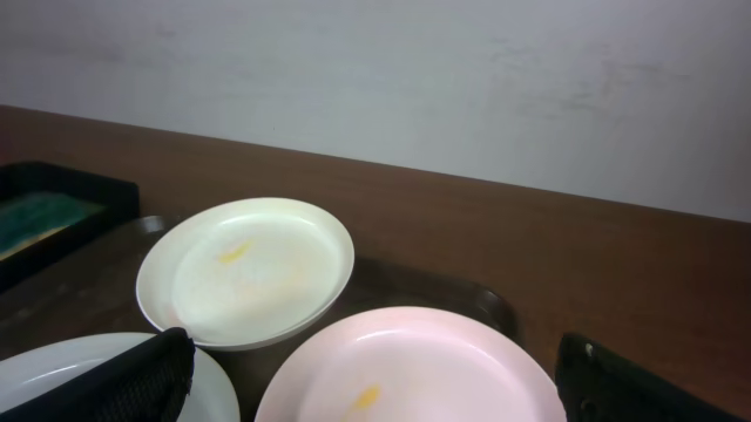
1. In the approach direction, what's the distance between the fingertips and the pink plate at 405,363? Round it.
14 cm in the pointing direction.
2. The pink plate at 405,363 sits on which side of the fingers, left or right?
The answer is right.
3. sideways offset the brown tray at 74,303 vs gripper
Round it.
It comes to 26 cm to the left.
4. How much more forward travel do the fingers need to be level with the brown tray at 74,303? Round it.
19 cm forward.
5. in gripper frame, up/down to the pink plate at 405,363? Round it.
Moving 15 cm down aligns it.
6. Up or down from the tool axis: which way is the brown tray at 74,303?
Move down.
